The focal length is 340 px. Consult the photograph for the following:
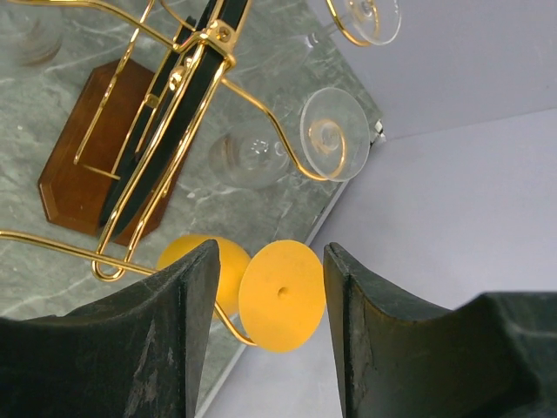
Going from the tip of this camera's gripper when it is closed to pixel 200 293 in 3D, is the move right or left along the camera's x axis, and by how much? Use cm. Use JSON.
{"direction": "left", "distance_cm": 2.7}

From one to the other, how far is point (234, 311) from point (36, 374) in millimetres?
252

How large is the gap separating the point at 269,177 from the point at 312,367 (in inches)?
10.90

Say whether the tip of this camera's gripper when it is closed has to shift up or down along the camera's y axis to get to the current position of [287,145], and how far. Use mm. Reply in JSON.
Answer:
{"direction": "up", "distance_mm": 60}

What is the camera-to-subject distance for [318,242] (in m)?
0.624

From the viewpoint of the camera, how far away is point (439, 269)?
430 millimetres

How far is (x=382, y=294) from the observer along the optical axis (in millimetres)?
86

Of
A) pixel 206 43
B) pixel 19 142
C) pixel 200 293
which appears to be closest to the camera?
pixel 200 293

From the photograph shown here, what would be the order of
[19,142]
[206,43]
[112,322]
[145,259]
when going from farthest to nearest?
[145,259]
[19,142]
[206,43]
[112,322]

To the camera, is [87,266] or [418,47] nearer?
[87,266]

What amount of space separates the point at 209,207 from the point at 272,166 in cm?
18.9

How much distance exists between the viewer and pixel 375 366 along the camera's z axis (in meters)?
0.070

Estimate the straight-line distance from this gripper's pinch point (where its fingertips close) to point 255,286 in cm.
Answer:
8.2

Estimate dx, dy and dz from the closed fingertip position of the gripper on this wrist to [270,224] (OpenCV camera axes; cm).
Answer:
(-2.0, 1.1, 39.5)

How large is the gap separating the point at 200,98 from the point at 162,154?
3.7 cm

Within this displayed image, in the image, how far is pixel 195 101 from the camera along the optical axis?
0.184m

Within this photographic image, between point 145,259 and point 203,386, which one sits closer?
point 145,259

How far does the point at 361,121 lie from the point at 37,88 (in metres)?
0.355

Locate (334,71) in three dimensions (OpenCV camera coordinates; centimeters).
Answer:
(9.0, -24.5, 62.1)

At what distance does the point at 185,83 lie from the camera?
0.178 metres

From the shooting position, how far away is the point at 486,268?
1.280 ft

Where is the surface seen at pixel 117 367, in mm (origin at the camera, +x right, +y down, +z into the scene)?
(-30, 29, 61)

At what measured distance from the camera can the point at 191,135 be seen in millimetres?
185

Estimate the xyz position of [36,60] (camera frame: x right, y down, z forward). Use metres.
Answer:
(-0.274, -0.161, 0.374)

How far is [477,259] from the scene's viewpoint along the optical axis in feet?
1.328

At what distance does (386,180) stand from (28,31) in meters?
0.548

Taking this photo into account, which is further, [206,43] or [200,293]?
[206,43]
